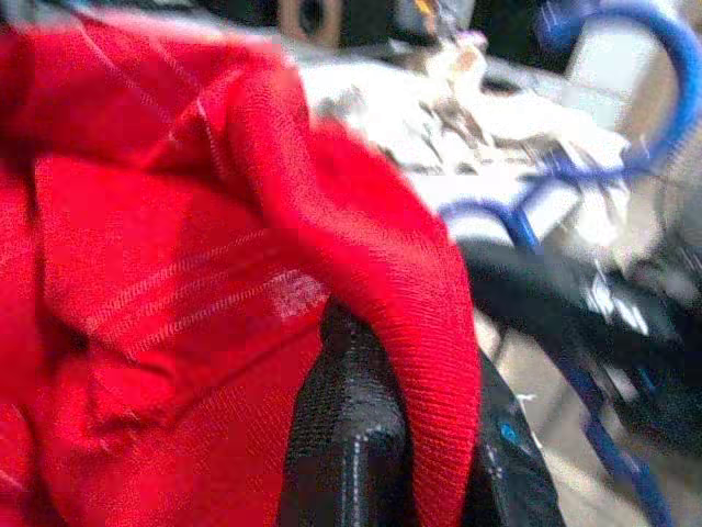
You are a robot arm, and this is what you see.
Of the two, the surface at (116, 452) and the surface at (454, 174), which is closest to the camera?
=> surface at (116, 452)
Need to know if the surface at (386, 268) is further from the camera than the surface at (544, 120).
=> no
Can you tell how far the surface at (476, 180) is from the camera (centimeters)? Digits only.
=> 61.9
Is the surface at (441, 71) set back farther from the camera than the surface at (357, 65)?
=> no
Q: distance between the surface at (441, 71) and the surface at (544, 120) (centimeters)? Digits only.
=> 16.6
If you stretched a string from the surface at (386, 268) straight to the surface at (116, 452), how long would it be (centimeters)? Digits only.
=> 8.7
